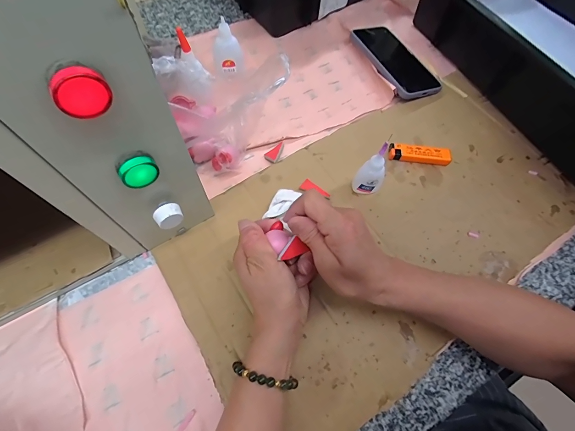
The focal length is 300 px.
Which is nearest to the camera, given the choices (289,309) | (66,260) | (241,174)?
(289,309)

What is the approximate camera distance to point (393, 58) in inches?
20.35

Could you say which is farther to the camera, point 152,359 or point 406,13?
point 406,13

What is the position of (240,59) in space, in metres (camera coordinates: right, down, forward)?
(-0.070, -0.235, 0.460)

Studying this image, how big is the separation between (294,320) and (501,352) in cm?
19.8

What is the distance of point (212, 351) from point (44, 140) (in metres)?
0.23

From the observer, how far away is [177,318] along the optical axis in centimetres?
32.5

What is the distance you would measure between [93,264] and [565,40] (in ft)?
2.83

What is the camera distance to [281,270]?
277mm

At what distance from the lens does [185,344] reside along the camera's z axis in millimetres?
314

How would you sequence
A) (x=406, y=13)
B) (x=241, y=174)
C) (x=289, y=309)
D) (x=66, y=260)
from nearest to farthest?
1. (x=289, y=309)
2. (x=66, y=260)
3. (x=241, y=174)
4. (x=406, y=13)

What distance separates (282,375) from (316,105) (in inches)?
14.49

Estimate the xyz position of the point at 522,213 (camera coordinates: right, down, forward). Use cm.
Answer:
(30.4, -0.2, 39.3)

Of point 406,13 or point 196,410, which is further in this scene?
point 406,13

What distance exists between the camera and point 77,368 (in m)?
0.30

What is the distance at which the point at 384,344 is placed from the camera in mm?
319

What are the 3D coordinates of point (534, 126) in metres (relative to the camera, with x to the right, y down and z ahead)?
(0.348, -0.125, 0.428)

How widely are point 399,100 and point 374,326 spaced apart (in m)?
0.33

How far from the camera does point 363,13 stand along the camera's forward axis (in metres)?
0.56

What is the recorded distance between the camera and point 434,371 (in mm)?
313

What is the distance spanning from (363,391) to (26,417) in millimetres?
319

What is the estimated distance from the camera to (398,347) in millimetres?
318

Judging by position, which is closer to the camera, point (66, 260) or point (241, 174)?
point (66, 260)
